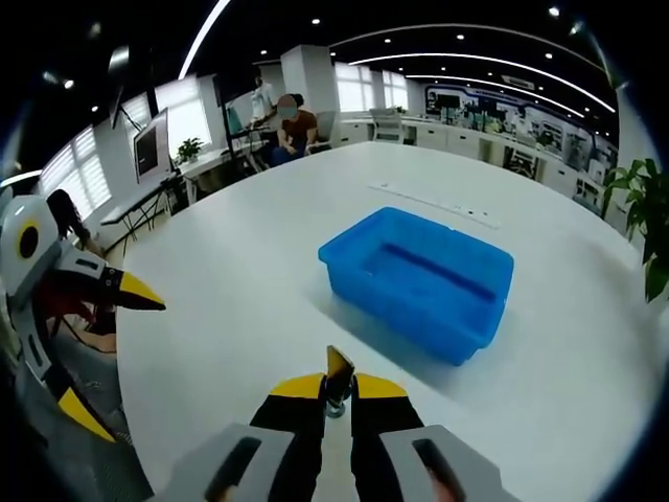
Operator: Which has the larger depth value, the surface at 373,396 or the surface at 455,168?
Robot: Farther: the surface at 455,168
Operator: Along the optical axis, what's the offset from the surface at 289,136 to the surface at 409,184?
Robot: Around -1.279 m, I think.
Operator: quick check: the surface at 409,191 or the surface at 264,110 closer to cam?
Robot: The surface at 409,191 is in front.
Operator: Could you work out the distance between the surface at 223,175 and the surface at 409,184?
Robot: Looks like 2.411 m.
